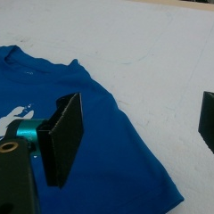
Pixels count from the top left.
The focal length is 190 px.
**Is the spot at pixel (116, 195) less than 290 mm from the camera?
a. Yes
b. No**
a

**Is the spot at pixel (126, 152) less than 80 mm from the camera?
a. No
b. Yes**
a

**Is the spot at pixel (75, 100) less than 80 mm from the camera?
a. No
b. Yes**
a

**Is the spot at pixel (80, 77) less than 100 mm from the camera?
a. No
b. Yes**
a

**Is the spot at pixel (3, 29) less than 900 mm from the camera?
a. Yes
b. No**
a

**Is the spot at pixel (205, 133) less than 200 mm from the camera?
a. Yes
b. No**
a

